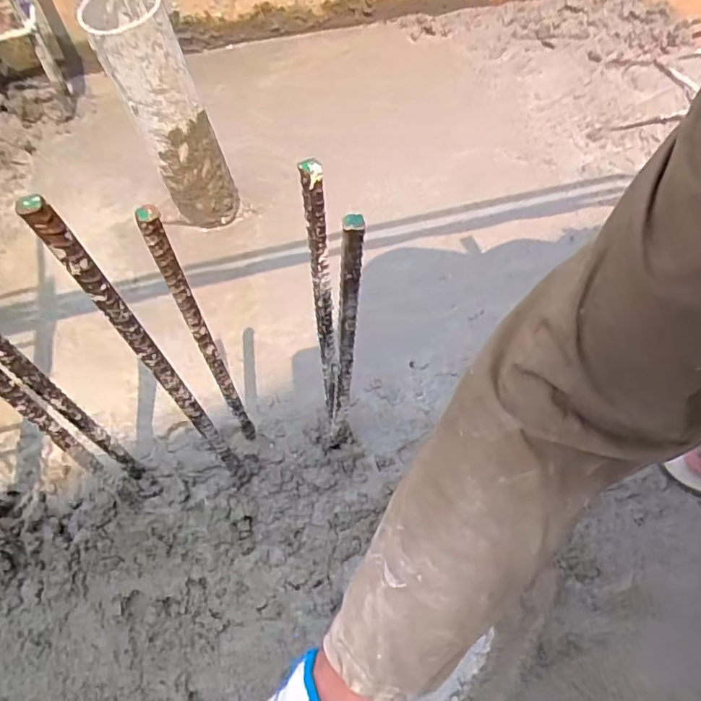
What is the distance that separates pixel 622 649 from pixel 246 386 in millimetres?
419

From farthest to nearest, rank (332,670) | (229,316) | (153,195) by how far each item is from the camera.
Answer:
(153,195), (229,316), (332,670)

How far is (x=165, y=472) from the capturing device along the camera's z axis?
541 millimetres

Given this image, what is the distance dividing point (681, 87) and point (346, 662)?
1.04 metres

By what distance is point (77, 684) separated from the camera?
0.47m

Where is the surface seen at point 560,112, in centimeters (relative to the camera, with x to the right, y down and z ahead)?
(31.9, -36.1, 86.7)

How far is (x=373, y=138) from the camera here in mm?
805

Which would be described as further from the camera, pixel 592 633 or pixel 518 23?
pixel 518 23

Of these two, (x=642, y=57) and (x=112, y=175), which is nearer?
(x=112, y=175)

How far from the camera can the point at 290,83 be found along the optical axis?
876mm

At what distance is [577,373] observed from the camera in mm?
281

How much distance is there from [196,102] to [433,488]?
0.48 meters

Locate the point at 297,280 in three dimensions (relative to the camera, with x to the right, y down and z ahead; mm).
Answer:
(-63, -83, 675)

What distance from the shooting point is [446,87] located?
2.904 ft

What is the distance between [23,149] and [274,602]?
70.8 cm

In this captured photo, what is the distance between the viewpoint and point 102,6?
51.0 centimetres

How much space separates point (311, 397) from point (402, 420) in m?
0.10

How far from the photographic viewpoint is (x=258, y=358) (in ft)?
2.08

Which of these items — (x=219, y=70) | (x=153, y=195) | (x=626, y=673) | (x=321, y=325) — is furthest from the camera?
(x=219, y=70)

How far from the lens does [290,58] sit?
0.90 metres

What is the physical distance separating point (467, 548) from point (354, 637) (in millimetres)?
83

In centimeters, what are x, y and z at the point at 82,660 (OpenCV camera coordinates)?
(-22.4, 26.0, 47.8)

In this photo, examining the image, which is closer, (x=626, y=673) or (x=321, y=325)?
(x=321, y=325)
